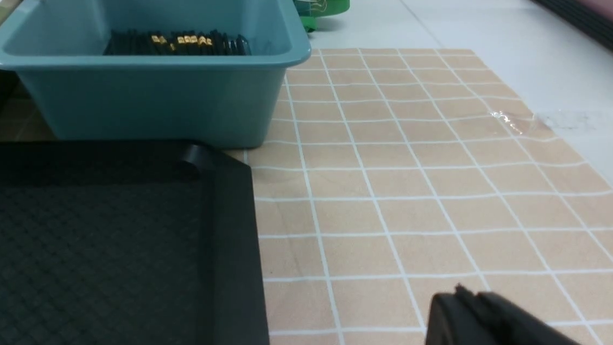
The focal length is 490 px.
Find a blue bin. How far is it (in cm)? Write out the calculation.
Pixel: (157, 103)
Edges: (16, 72), (284, 72)
Apparent size = 284 - 16 = 268 px
True size ≈ 17.9 cm
Distance = focal length × true size / apparent size = 490 × 17.9 / 268 = 32.7 cm
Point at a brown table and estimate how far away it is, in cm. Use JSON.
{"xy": [417, 202], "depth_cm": 36.4}
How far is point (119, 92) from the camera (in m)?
0.348
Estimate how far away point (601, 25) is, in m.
0.669
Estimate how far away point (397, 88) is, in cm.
52.0
